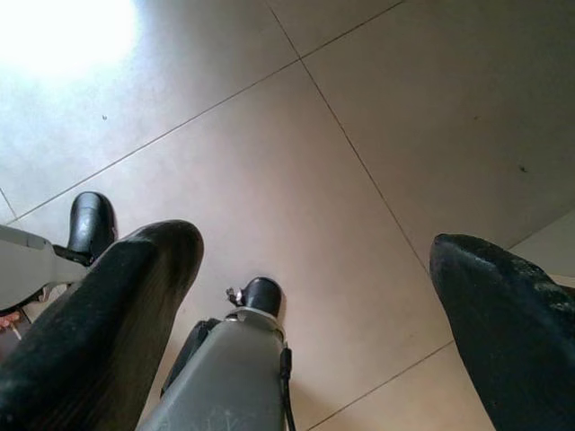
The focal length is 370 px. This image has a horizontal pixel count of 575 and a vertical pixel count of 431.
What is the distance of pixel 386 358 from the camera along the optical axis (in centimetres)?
66.4

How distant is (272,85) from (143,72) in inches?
9.03

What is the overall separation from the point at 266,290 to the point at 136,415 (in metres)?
0.545

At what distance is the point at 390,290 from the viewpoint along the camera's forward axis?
0.664 metres

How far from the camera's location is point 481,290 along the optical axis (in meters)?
0.076

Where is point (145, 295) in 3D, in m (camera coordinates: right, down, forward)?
(-0.026, 0.015, 0.066)

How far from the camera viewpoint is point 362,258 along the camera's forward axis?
0.659 meters

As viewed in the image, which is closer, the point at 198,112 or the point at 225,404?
the point at 225,404

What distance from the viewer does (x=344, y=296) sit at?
25.89 inches

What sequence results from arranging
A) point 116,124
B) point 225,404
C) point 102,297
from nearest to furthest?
point 102,297, point 225,404, point 116,124

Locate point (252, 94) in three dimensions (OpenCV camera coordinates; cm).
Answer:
(-6.2, -20.9, 64.9)

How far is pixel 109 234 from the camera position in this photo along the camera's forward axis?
0.623m

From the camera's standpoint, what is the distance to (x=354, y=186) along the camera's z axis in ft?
2.157

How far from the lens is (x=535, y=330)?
0.061 m

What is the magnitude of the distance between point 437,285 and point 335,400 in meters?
0.648

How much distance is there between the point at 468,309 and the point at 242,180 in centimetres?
58.5

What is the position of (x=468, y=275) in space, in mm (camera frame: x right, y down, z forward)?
(40, 14, 81)

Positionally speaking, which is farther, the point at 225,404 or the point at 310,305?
the point at 310,305

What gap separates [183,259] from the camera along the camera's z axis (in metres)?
0.089

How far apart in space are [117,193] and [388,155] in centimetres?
49.0

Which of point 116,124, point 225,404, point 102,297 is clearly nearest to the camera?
point 102,297

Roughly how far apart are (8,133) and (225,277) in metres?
0.456

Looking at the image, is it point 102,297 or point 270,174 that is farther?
point 270,174
